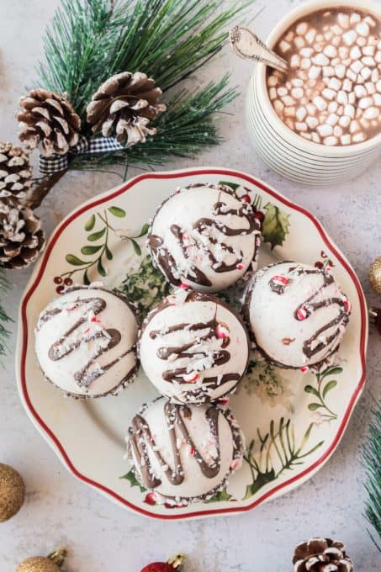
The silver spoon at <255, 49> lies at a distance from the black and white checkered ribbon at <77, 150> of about 5 in.
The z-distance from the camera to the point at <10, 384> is 26 in.
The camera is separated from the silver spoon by 24 in.
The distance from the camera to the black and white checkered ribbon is 25 in.
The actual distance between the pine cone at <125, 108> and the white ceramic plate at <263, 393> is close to 8 in.
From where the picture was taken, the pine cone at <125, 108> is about 24 in away.
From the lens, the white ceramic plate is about 26 in away.
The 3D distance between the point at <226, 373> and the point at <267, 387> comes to 3 in.
